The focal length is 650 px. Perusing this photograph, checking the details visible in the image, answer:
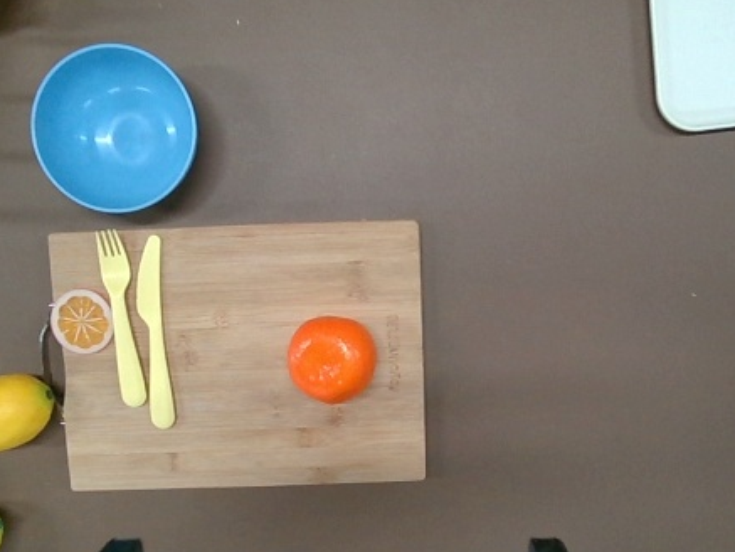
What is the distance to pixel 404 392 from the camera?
22.95 inches

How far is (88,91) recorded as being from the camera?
0.56m

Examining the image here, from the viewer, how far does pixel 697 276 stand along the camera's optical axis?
1.927 ft

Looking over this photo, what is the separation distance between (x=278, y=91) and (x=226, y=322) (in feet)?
0.69

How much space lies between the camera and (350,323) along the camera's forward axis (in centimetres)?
54.7

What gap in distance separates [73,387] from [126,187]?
0.617 feet

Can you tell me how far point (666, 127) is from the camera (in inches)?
22.86

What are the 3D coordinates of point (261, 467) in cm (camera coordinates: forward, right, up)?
(59.1, -9.7, -17.6)

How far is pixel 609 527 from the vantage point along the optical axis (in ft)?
1.97

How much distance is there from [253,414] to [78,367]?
0.16 metres

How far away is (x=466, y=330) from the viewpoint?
0.59 metres

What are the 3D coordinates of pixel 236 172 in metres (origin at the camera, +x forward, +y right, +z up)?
(0.589, -0.117, 0.092)

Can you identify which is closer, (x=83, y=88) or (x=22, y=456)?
(x=83, y=88)

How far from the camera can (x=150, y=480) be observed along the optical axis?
0.59 meters

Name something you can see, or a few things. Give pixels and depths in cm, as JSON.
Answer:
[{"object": "board", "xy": [237, 445], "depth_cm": 59.1}, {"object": "orange", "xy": [333, 359], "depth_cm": 52.0}]

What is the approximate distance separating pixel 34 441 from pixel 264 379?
0.751 ft

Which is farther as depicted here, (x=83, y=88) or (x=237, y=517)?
(x=237, y=517)
